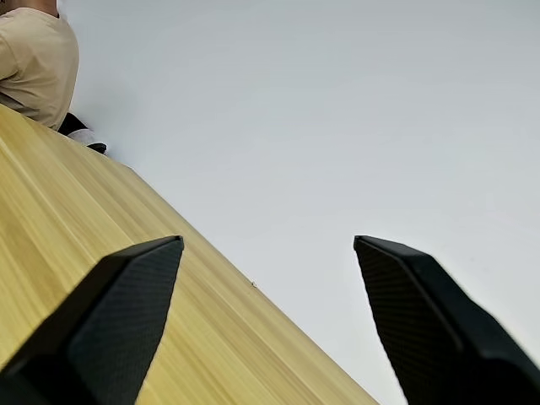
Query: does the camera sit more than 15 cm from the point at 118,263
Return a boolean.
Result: False
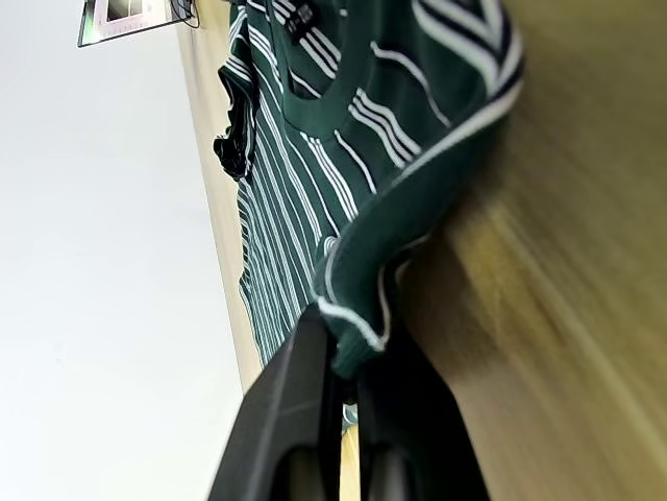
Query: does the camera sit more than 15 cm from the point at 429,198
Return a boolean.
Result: False
